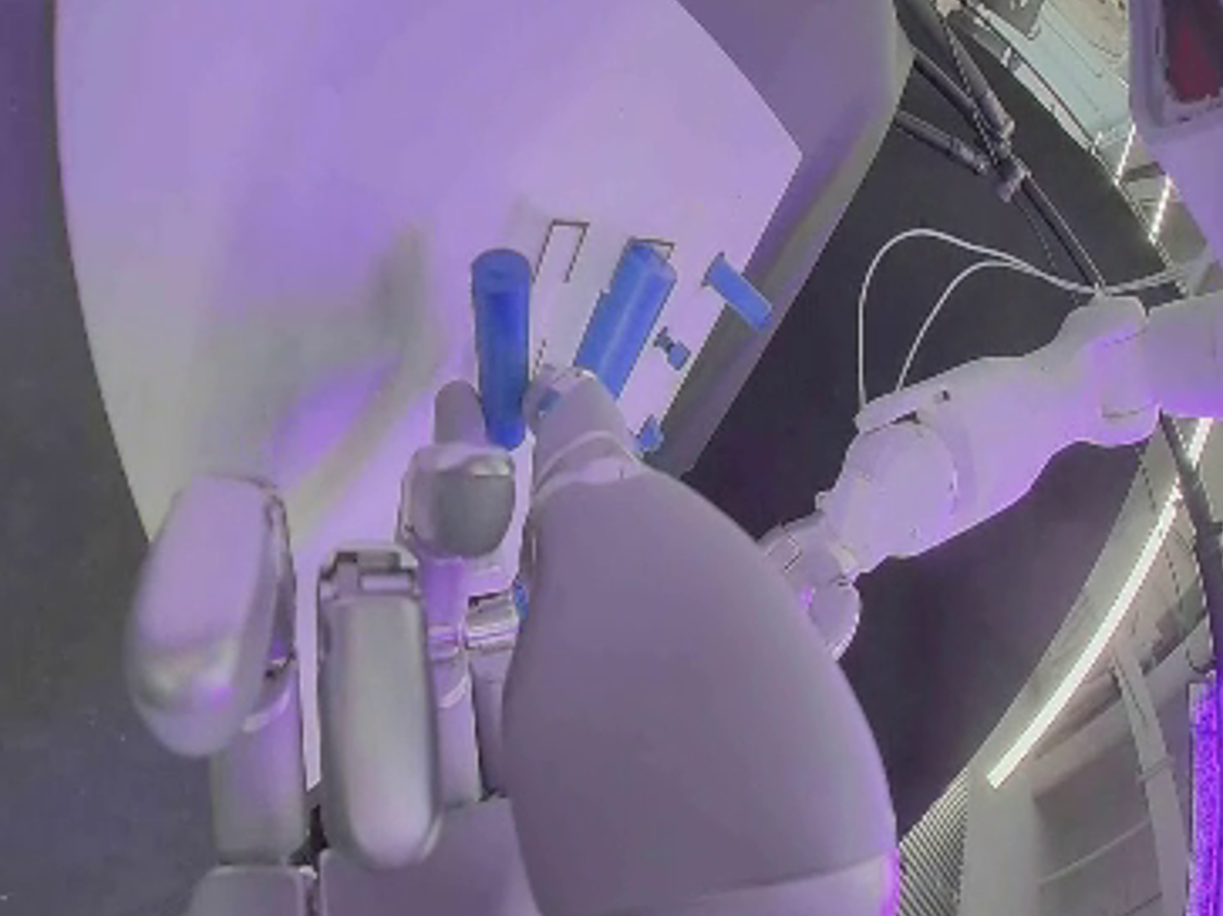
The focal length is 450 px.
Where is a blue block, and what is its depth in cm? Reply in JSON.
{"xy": [621, 321], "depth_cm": 16.6}
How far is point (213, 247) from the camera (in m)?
0.067
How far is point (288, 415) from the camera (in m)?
0.106
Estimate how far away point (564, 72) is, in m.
0.102
